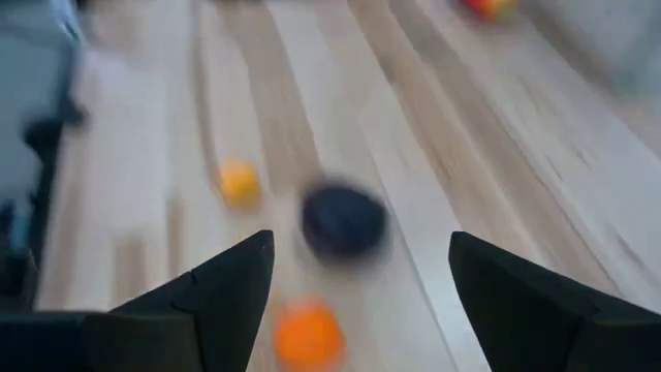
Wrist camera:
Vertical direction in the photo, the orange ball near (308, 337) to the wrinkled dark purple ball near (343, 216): up.
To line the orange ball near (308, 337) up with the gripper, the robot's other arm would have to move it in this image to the right.
